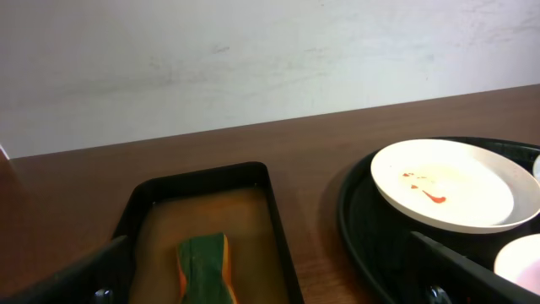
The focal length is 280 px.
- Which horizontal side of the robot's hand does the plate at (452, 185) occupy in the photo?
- right
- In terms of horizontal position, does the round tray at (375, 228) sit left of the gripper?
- no
